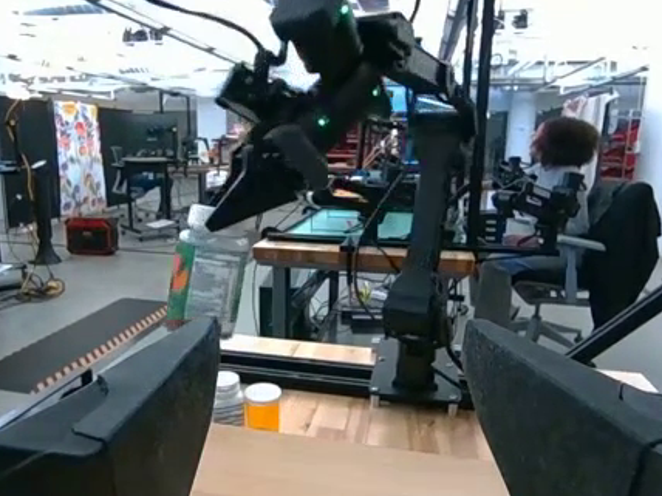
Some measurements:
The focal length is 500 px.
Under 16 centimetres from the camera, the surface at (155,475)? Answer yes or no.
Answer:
Yes
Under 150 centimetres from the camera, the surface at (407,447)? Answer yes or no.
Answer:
Yes
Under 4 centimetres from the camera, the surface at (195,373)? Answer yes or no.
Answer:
No
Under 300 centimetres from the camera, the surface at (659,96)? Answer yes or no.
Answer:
No
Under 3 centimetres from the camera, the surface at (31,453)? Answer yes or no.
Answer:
No
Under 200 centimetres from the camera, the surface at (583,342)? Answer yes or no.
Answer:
Yes
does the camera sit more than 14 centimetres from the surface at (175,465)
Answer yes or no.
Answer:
No
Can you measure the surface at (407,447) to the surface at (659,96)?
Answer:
About 450.6 centimetres
